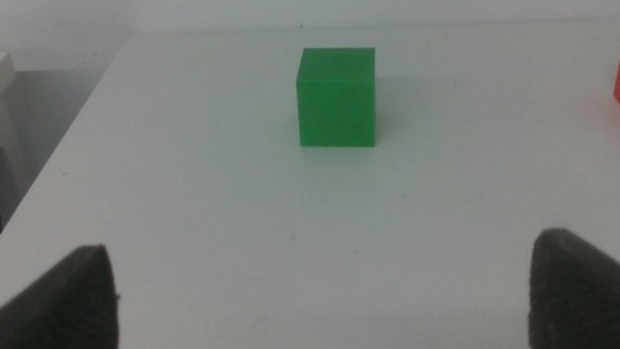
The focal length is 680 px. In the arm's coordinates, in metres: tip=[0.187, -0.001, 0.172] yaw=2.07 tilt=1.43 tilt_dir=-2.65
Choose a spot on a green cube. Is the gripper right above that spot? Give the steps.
Green cube: pixel (334, 75)
Spot straight below the gripper: below the image
Offset right in the image ≈ 0.013 m
Offset up in the image ≈ 0.321 m
Image right, in the arm's axes = (cos(yaw), sin(yaw)) = (cos(2.07), sin(2.07)) = (-0.479, 0.878)
Image up, in the arm's axes = (-sin(yaw), cos(yaw)) = (-0.878, -0.479)
Move = offset right * image right + offset up * image up = 0.013 * (-0.479, 0.878) + 0.321 * (-0.878, -0.479) = (-0.288, -0.142) m
Goal = tip + move = (0.187, -0.001) + (-0.288, -0.142) = (-0.101, -0.143) m
Length of the move = sqrt((-0.288)^2 + (-0.142)^2) = 0.321 m
Lined up (within 0.02 m)? 0.321 >= 0.02, so no
